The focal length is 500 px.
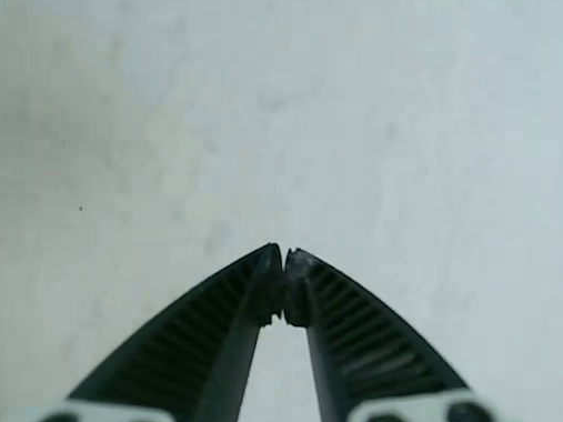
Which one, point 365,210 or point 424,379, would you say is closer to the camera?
point 424,379

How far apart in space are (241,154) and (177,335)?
18.2 centimetres

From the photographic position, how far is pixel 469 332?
292 mm

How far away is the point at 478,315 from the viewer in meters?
0.29

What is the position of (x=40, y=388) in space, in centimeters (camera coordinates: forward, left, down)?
(23.6, 11.0, 8.0)

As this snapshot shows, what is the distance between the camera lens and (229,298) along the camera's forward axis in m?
0.11

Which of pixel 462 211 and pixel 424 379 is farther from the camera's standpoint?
pixel 462 211

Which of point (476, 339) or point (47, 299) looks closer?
point (47, 299)

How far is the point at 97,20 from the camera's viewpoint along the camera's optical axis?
263 millimetres

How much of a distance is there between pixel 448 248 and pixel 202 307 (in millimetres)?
220

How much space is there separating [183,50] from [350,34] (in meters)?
0.10

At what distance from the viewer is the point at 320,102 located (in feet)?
0.94

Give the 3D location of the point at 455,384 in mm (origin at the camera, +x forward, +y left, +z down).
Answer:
(84, -28, 28)

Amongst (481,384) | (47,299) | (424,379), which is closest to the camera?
(424,379)

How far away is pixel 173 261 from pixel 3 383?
3.57 inches

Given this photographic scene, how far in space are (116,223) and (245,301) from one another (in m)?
0.16

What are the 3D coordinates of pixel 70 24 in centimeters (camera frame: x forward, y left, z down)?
(25.9, 11.0, -9.7)

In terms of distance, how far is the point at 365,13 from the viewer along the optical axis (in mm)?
301

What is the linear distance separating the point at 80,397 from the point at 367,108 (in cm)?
24.4

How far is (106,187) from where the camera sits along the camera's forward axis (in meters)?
0.25

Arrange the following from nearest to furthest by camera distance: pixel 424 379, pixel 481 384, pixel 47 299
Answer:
pixel 424 379, pixel 47 299, pixel 481 384

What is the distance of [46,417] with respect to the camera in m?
0.08

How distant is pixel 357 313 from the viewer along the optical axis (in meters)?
0.10
